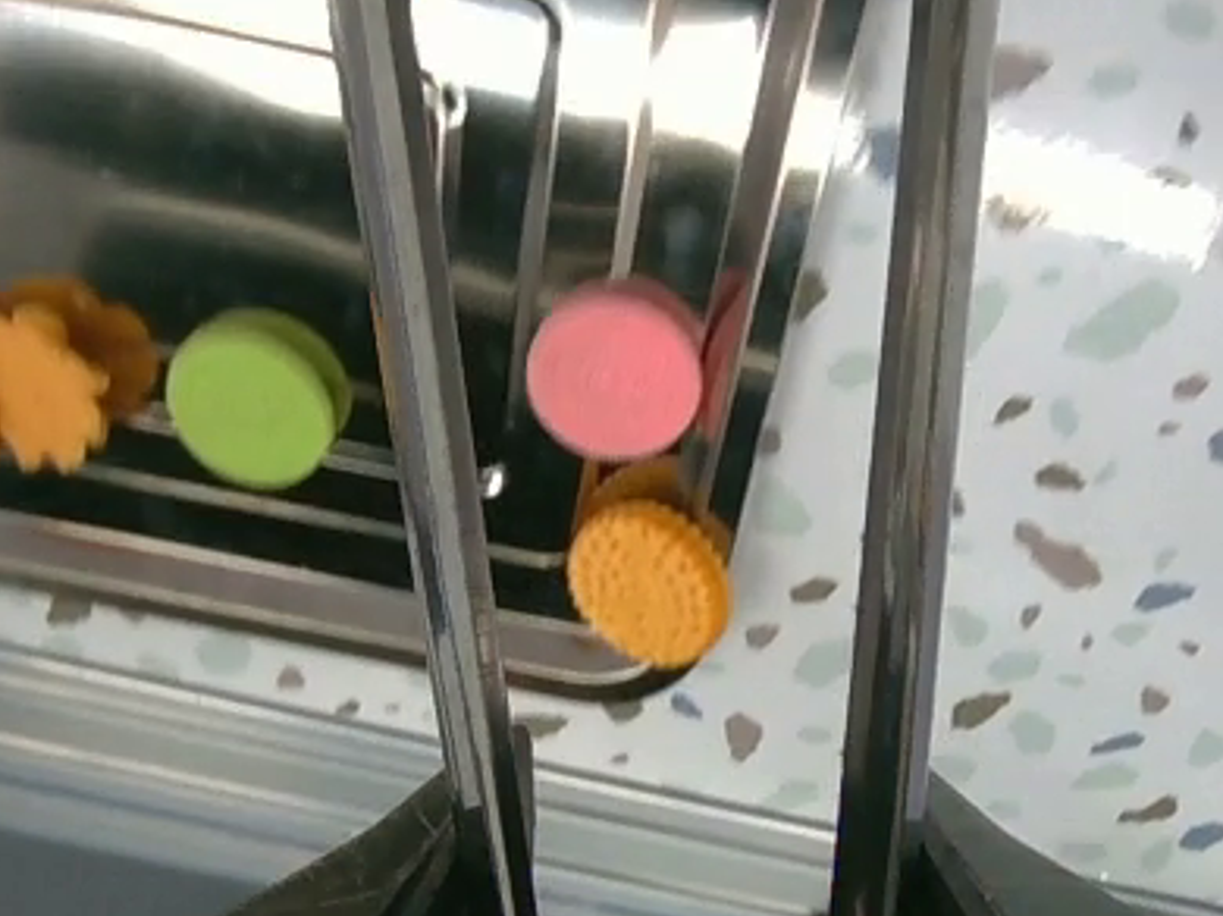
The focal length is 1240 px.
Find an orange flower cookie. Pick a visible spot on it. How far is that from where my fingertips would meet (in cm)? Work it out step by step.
Where the fingertips would meet: at (690, 761), depth ≈ 14.9 cm
Orange flower cookie: at (45, 390), depth ≈ 31.9 cm
Ahead = object depth - fingertip depth = 31.9 - 14.9 = 17.0 cm
Right of the fingertips ≈ -17.0 cm
Down from the fingertips ≈ -7.6 cm
Distance = √(ahead² + right² + down²) = √(17.0² + (-17.0)² + (-7.6)²) = 25.2 cm
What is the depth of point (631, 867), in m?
0.44
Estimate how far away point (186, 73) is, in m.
0.28
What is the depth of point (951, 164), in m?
0.10
